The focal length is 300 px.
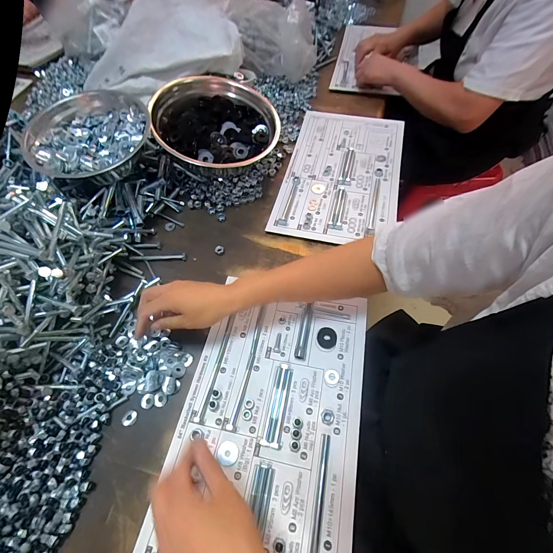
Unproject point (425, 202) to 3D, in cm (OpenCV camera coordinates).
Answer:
(50.8, -25.0, 100.5)

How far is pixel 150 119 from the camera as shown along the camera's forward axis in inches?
20.84

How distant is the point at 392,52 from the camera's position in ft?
2.721

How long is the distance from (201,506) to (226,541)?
0.033 metres

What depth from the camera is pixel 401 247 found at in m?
0.353

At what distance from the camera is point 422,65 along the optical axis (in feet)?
3.313

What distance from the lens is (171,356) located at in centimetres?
44.5

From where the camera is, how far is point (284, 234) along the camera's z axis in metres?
0.568

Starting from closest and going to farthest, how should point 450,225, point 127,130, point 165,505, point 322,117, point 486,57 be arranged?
1. point 165,505
2. point 450,225
3. point 127,130
4. point 486,57
5. point 322,117

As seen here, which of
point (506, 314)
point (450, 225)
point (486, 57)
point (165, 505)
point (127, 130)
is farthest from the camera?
point (486, 57)

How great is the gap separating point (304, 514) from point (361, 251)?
1.083 ft

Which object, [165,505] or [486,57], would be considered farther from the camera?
[486,57]

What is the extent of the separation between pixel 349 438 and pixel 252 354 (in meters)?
0.174

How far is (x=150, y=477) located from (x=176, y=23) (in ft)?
2.973

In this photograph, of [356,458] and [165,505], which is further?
[356,458]

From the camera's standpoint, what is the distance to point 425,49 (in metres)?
0.925

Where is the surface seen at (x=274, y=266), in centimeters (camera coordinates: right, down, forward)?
(-0.4, -1.9, 54.1)

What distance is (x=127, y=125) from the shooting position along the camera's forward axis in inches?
20.66

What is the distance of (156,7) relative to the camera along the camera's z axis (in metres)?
0.692

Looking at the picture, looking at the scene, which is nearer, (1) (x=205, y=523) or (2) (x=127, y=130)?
(1) (x=205, y=523)

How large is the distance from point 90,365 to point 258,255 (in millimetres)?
319

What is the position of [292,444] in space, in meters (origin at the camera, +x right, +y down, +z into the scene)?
(0.020, 0.216, 0.381)

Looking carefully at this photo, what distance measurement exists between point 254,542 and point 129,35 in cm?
100.8
